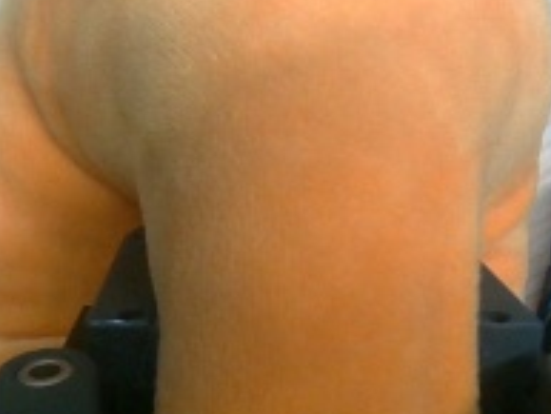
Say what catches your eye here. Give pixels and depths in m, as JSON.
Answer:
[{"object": "plush", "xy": [309, 195], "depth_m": 0.066}]

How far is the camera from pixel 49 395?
2.60 inches

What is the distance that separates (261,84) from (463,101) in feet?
0.081

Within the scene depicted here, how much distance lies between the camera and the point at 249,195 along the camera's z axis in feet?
0.216

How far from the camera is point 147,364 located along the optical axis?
0.075m

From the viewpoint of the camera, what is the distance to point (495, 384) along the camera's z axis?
77mm

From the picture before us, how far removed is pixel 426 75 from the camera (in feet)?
0.233

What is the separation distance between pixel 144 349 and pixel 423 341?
33 mm

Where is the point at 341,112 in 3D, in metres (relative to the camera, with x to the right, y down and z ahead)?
(0.007, -0.010, 0.067)

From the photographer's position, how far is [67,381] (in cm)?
6.9

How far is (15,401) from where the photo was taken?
0.065 m

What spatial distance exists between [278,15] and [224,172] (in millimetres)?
17

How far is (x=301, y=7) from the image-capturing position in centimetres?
6.8

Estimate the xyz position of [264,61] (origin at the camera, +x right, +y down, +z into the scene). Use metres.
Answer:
(-0.001, -0.015, 0.066)
